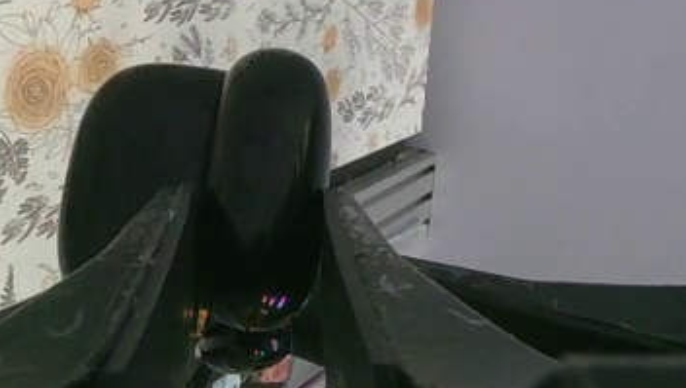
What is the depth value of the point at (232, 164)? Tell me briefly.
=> It's roughly 14.2 cm from the lens.
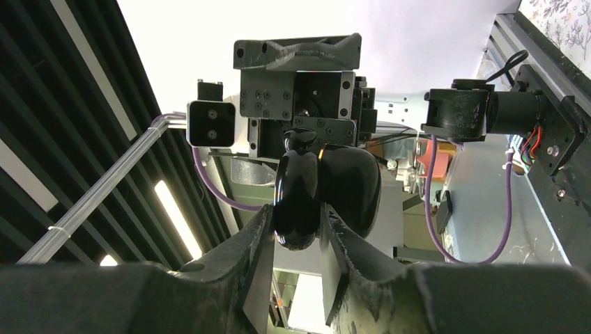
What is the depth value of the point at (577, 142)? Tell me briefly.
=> It's roughly 34.7 cm from the lens.
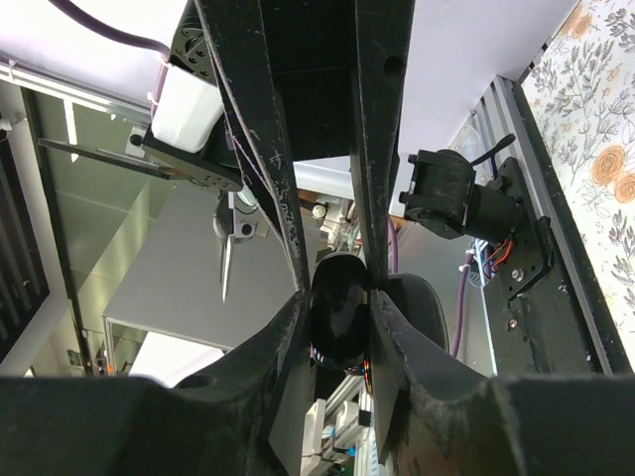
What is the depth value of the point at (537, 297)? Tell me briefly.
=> It's roughly 43.8 cm from the lens.
